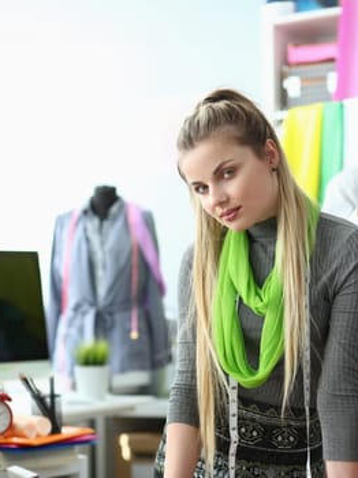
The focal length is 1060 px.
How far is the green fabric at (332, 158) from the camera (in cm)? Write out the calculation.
Edge pixels: (326, 102), (322, 201)
Actual size ≈ 33.7 cm
Size in the image = √((326 − 322)² + (201 − 102)²) = 99 px
Depth = focal length × actual size ÷ size in the image = 1060 × 33.7 ÷ 99 = 360.8 cm
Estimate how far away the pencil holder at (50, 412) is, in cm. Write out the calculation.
Edge pixels: (46, 394), (51, 434)
Actual size ≈ 9.2 cm
Size in the image = √((51 − 46)² + (434 − 394)²) = 40 px
Depth = focal length × actual size ÷ size in the image = 1060 × 9.2 ÷ 40 = 243.8 cm
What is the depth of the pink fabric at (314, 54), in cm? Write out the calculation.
Edge pixels: (286, 55), (337, 52)
Actual size ≈ 19.8 cm
Size in the image = √((337 − 286)² + (55 − 52)²) = 51 px
Depth = focal length × actual size ÷ size in the image = 1060 × 19.8 ÷ 51 = 411.5 cm
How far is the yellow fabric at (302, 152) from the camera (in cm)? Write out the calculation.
Edge pixels: (316, 103), (312, 201)
Actual size ≈ 34.0 cm
Size in the image = √((316 − 312)² + (201 − 103)²) = 98 px
Depth = focal length × actual size ÷ size in the image = 1060 × 34.0 ÷ 98 = 367.8 cm
